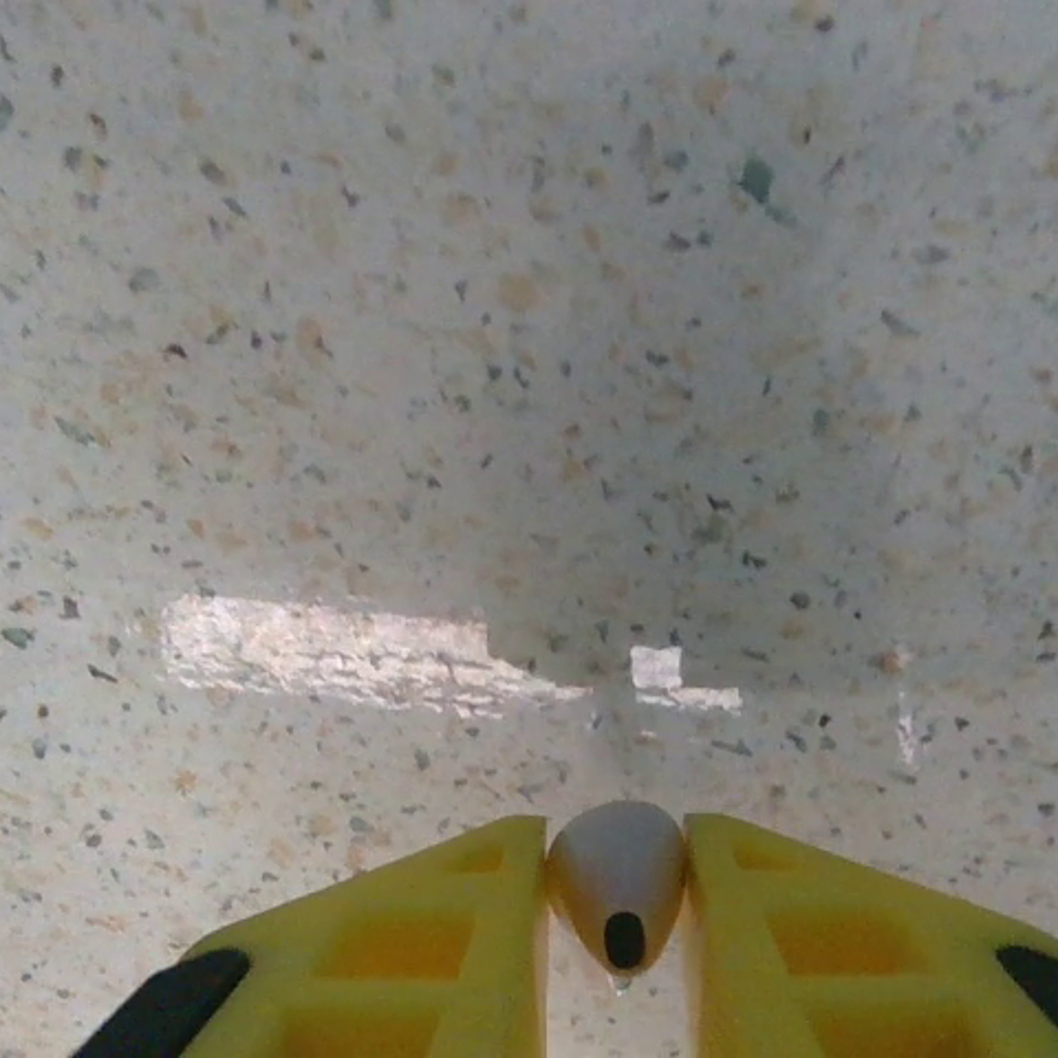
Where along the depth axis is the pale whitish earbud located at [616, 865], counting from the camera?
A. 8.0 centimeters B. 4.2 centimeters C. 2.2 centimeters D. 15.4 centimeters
A
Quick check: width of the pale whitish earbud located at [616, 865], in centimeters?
1.4 centimeters
